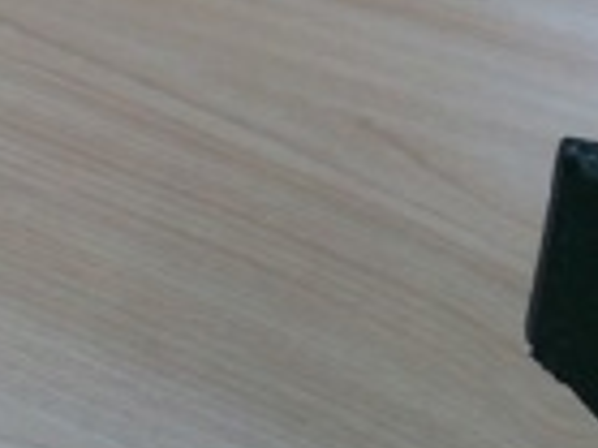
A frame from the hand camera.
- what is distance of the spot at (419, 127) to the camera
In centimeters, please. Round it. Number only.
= 23
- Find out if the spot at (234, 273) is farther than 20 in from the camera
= no
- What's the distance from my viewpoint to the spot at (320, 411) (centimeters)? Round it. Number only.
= 19
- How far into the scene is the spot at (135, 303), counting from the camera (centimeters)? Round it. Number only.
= 19
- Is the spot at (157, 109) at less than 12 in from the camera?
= yes
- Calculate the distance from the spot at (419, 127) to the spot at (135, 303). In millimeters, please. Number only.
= 85
